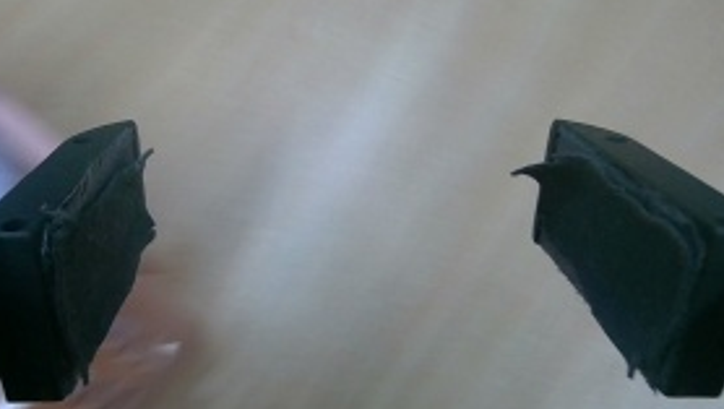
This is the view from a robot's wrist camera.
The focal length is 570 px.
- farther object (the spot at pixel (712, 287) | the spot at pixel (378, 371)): The spot at pixel (378, 371)
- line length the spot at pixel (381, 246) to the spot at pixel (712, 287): 12.7 cm
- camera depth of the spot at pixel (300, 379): 17.8 cm
